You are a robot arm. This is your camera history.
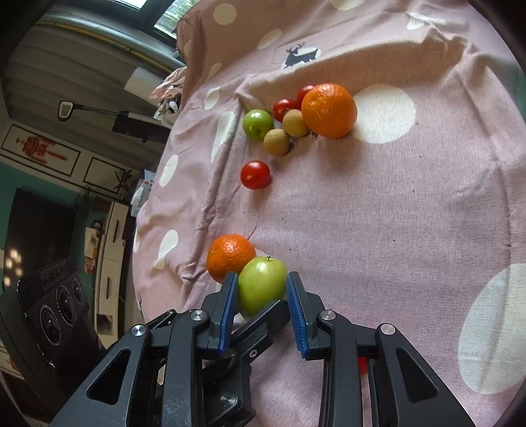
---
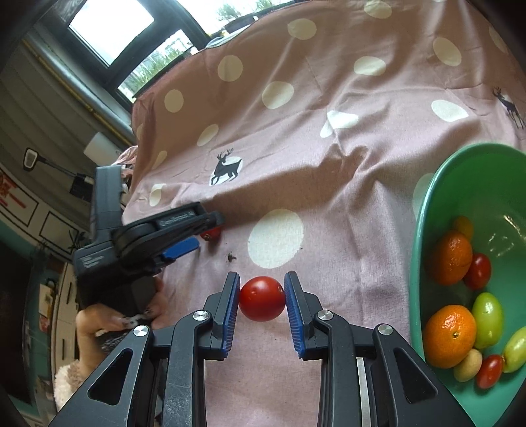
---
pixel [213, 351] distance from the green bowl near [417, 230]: 0.11m
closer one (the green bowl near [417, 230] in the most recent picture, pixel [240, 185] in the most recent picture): the green bowl near [417, 230] in the most recent picture
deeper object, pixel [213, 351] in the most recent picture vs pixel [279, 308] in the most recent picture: pixel [279, 308] in the most recent picture
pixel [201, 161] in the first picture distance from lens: 0.28m
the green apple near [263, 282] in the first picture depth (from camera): 0.12m
